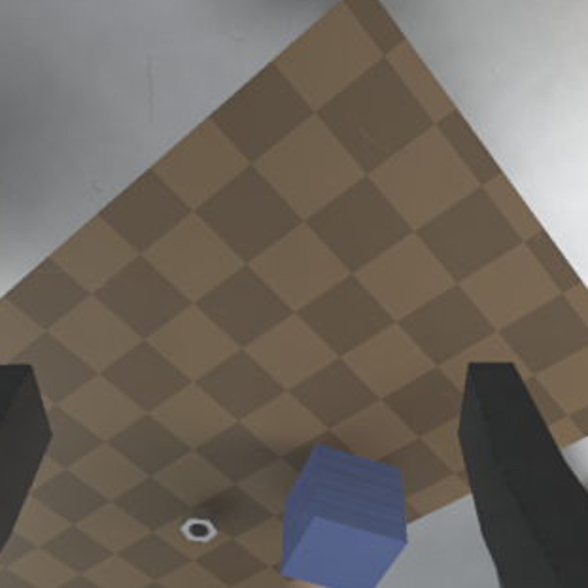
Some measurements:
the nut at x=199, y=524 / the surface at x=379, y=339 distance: 144mm
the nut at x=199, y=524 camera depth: 361mm
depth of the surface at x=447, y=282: 279mm
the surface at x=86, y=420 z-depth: 327mm
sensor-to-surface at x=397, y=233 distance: 269mm
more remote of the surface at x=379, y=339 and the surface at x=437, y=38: the surface at x=379, y=339
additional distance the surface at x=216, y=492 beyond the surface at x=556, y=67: 114mm
